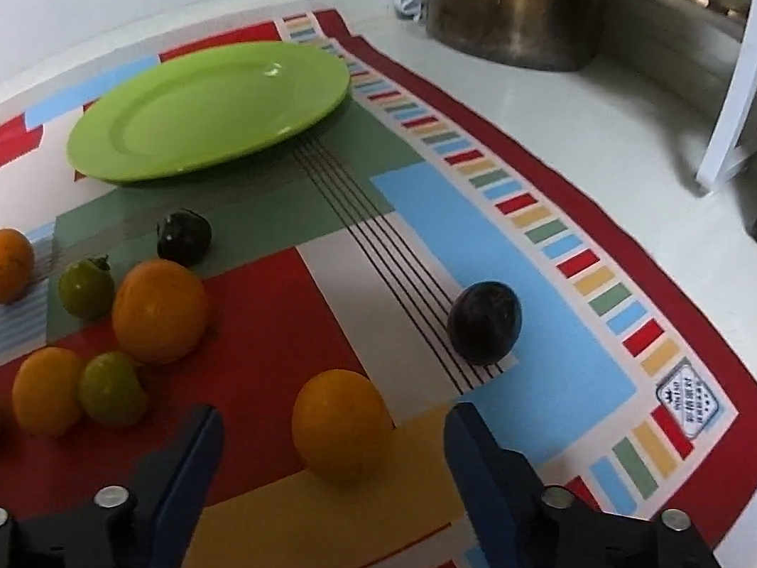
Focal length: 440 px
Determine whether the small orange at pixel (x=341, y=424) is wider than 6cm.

no

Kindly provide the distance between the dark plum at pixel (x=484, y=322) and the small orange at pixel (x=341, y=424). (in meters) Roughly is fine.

0.06m

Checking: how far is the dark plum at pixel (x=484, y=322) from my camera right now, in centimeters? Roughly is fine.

14cm

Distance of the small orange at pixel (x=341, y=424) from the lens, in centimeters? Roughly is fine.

12cm

